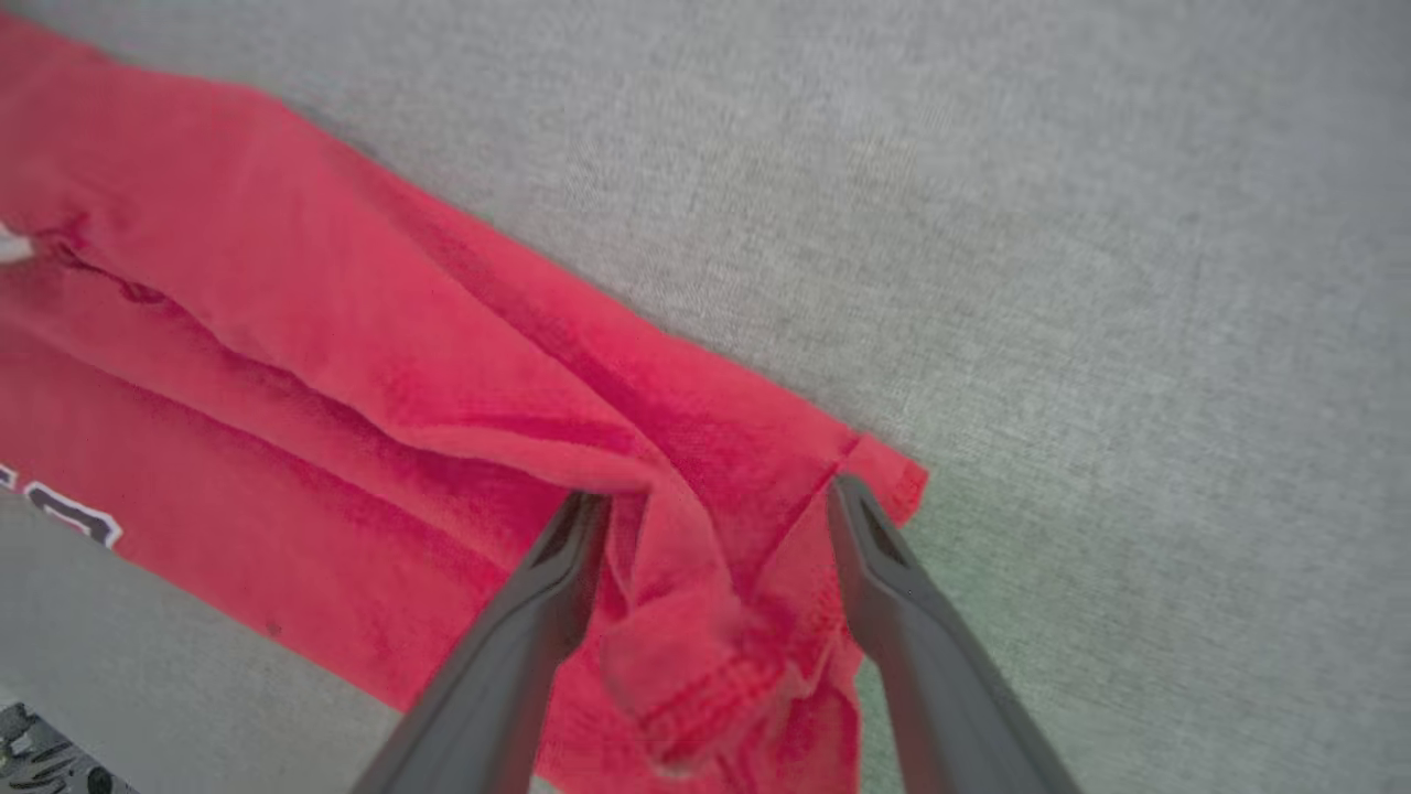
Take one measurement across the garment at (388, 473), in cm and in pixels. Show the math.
Physical size ≈ 12.5 cm
Edges: (292, 648), (515, 242)
Size in the image = √((515 − 292)² + (648 − 242)²) = 463 px
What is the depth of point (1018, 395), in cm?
13.7
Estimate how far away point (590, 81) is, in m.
0.16
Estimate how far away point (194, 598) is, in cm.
16.4
